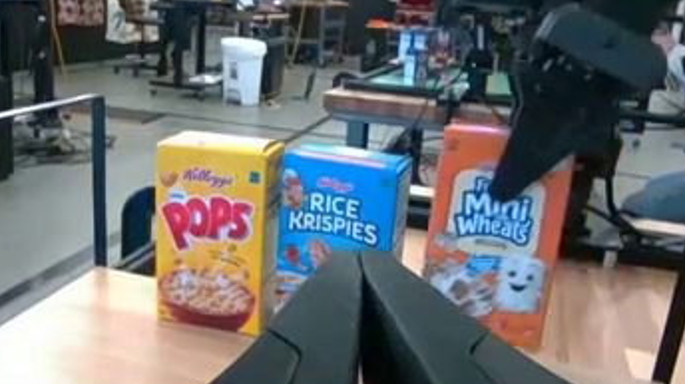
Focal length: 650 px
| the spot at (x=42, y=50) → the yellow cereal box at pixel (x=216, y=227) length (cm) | 411 |
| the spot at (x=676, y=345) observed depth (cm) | 44 |
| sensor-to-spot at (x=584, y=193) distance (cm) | 73 |
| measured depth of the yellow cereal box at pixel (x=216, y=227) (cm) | 40 |
